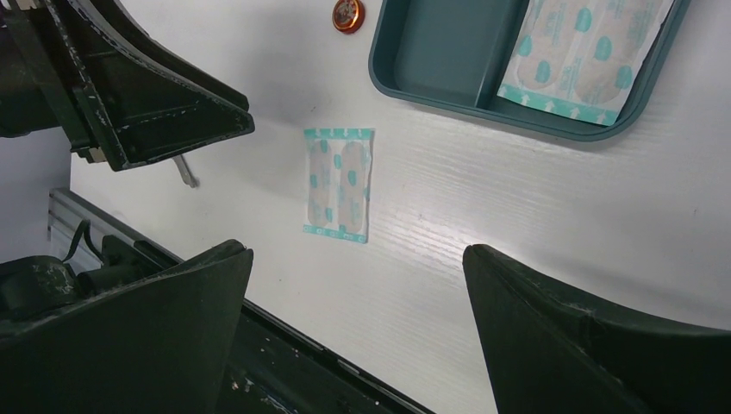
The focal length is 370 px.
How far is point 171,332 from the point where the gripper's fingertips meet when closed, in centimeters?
7.6

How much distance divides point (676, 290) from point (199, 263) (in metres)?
0.227

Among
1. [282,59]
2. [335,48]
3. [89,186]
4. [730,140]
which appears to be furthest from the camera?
[89,186]

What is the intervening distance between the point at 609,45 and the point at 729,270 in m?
0.127

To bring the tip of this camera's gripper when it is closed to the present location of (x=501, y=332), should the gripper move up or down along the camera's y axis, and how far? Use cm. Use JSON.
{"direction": "down", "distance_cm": 2.0}

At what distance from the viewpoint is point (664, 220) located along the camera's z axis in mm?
191

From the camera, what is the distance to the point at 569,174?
213 mm

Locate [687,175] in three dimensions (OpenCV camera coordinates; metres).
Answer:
(0.163, -0.015, 0.185)

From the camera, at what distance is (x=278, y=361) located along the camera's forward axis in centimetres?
35.2

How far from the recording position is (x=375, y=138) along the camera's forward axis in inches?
10.98

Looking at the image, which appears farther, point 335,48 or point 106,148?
point 335,48

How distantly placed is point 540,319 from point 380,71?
203mm

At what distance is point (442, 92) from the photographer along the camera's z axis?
0.248 meters

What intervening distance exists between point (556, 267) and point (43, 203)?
0.733 metres

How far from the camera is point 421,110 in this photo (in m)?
0.258

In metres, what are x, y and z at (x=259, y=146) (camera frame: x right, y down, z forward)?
(-0.095, -0.055, 0.345)

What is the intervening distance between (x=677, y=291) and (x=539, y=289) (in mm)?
154

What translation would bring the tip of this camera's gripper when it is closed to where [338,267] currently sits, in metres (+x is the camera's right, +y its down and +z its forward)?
(-0.018, 0.033, 0.158)

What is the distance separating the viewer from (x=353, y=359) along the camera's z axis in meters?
0.306

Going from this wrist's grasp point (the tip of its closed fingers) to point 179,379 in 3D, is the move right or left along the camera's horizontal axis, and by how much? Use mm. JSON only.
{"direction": "left", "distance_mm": 44}

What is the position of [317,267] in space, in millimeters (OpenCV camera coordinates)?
(-38, 53, 318)

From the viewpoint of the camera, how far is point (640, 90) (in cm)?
17.2

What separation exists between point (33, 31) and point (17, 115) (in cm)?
5.3

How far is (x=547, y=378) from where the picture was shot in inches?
3.33

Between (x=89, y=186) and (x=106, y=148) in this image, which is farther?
(x=89, y=186)

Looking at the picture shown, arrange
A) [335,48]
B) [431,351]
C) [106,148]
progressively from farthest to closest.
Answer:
[335,48] > [431,351] > [106,148]

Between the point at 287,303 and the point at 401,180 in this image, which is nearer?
the point at 401,180
